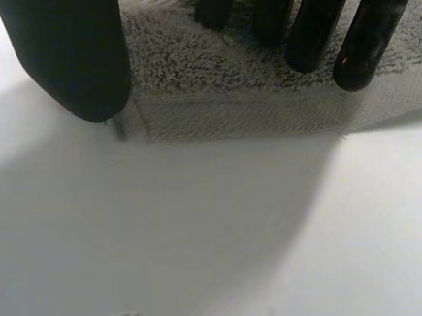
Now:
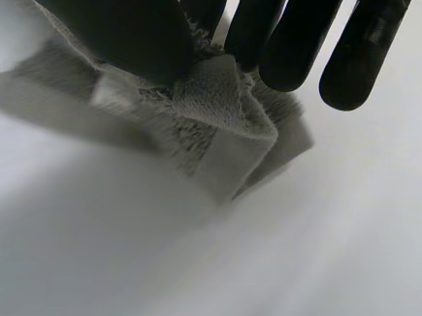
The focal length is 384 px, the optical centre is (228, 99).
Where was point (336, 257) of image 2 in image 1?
out of view
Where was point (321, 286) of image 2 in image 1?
out of view
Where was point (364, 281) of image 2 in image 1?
out of view
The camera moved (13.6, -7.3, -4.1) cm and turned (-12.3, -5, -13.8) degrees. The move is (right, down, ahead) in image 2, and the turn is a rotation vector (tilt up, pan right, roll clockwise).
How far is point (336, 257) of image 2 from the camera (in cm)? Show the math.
Same point in image 1: out of view, so can't triangulate
Depth by eye ≈ 26.9 cm
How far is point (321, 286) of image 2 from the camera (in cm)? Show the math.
Same point in image 1: out of view, so can't triangulate
Depth by eye ≈ 25.7 cm
